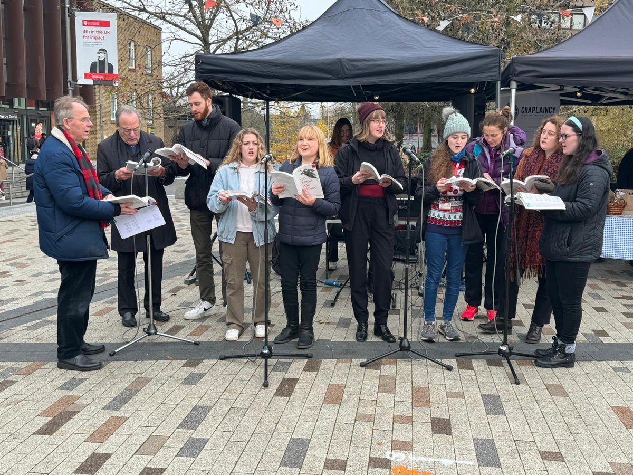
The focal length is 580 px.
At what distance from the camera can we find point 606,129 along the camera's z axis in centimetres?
1872

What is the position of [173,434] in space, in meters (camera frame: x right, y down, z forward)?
(-0.86, 1.18, 3.45)

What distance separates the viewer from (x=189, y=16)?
13.0m

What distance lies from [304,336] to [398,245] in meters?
3.10

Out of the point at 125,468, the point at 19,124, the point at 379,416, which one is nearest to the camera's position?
the point at 125,468

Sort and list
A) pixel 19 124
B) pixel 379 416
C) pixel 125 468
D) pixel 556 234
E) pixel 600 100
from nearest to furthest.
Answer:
pixel 125 468, pixel 379 416, pixel 556 234, pixel 600 100, pixel 19 124

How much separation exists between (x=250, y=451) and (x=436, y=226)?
2534mm

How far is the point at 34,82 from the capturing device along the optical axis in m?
26.3

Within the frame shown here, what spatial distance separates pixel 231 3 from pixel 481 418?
11.4 m

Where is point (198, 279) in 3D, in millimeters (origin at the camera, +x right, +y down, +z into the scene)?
(-1182, 420, 5797)

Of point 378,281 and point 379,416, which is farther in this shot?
point 378,281

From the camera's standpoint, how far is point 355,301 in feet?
16.7

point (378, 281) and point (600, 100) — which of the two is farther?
point (600, 100)

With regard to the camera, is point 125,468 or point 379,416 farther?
point 379,416

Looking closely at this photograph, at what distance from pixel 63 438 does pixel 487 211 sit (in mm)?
3780

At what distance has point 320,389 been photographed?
4102 millimetres

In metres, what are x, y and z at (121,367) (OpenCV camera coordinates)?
(-1.52, 1.02, 4.52)

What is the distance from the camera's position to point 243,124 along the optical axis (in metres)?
22.2

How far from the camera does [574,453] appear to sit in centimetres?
325

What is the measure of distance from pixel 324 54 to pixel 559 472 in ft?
15.1

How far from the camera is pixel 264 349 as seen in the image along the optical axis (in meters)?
4.44

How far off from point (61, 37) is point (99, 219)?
2742 cm

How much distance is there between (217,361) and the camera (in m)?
4.64
